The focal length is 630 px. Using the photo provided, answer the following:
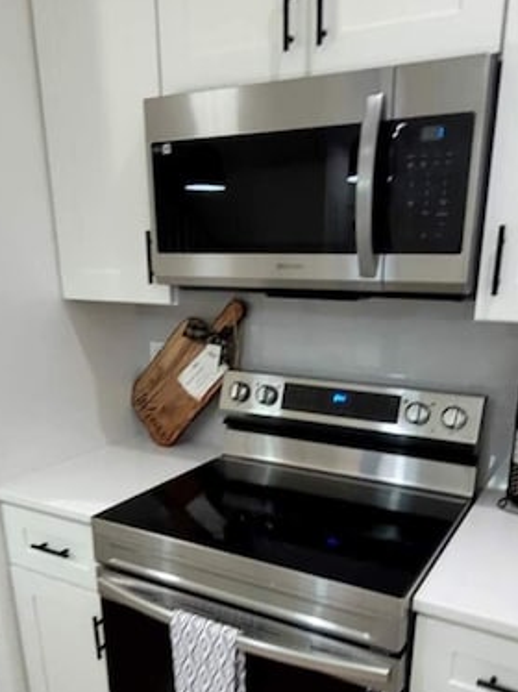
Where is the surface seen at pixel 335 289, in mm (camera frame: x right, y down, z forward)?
(166, -100, 1401)

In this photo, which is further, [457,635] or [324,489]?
[324,489]

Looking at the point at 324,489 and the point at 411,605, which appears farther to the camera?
the point at 324,489

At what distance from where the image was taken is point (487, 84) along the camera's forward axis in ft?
4.05

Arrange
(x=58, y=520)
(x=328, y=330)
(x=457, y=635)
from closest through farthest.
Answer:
(x=457, y=635) → (x=58, y=520) → (x=328, y=330)

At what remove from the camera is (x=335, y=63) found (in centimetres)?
141

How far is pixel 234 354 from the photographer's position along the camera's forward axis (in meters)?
1.93

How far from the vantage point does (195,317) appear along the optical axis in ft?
6.58

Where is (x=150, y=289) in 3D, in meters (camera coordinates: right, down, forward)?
(-0.27, -0.12, 1.70)

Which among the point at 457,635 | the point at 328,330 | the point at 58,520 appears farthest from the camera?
the point at 328,330

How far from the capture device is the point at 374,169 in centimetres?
130

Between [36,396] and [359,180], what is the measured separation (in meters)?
1.04

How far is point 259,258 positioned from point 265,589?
72 cm

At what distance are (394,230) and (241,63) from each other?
507 millimetres

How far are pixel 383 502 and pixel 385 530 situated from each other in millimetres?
157

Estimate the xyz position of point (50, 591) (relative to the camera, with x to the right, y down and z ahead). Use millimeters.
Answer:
(-550, 655, 1588)

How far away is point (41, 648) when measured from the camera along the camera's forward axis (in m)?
1.65

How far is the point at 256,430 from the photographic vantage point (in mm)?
1785

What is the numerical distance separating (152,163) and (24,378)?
0.65m

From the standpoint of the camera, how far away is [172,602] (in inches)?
50.8

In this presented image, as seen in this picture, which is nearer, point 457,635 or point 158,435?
point 457,635

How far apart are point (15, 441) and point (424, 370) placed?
1.11 m

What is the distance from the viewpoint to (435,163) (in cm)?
127
